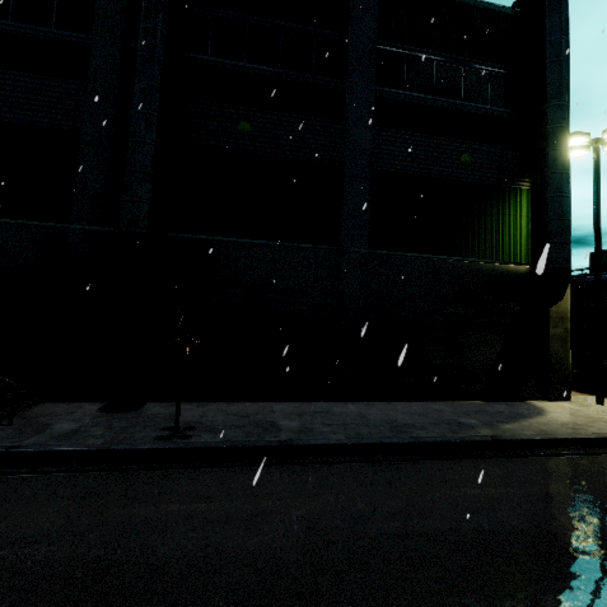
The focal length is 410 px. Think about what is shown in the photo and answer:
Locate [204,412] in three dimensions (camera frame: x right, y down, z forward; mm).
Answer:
(-2570, 2871, 11377)

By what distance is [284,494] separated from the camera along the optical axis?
23.3 feet

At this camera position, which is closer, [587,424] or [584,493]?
[584,493]

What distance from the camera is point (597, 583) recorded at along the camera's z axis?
4755 millimetres

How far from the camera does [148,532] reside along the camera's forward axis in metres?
5.90

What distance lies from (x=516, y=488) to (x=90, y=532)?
272 inches

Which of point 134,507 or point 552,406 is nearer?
point 134,507

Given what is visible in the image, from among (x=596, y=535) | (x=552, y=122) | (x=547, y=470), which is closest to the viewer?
(x=596, y=535)

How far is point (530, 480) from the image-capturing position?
7.79 meters

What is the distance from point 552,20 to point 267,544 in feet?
59.5

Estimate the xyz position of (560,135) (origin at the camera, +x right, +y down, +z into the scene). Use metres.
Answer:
(9.04, -5.90, 13.14)

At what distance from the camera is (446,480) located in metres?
7.75

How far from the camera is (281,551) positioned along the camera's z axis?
214 inches

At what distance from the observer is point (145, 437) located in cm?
918

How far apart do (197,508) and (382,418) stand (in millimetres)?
6041

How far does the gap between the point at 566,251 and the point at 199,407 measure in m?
12.8

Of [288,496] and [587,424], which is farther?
[587,424]

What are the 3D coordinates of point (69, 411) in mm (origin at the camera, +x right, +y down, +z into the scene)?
(-5864, 2693, 11164)

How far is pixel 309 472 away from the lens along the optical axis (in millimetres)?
8043

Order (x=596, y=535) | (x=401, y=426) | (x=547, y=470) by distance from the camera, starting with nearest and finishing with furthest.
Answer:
(x=596, y=535), (x=547, y=470), (x=401, y=426)

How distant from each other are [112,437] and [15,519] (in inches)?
114

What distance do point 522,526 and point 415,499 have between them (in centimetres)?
164

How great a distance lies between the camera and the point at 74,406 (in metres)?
11.7
